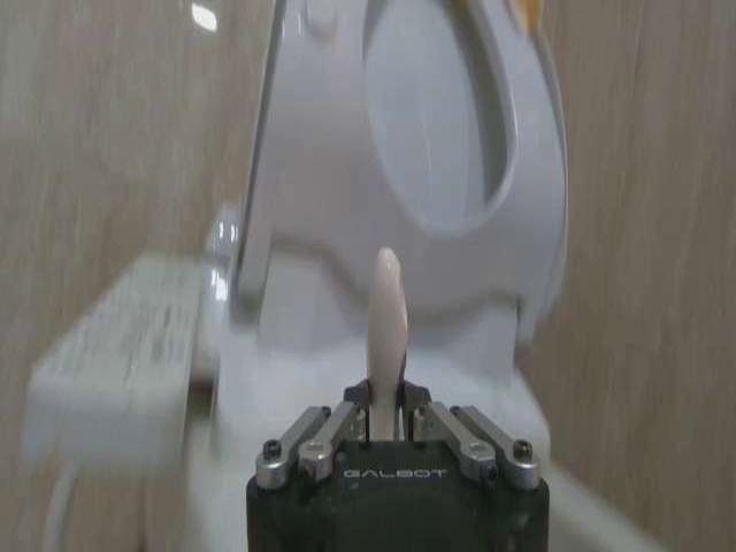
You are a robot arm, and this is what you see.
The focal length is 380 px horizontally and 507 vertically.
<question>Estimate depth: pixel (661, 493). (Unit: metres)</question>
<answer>0.568 metres.</answer>
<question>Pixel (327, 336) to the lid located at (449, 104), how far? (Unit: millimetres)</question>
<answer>273 millimetres.</answer>
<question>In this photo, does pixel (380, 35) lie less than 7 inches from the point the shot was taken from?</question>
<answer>No.</answer>
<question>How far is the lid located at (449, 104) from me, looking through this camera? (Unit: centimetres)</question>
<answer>47.8 centimetres.</answer>
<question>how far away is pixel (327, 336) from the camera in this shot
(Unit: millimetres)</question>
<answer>380 millimetres.</answer>
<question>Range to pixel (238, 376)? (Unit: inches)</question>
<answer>12.8 inches.</answer>
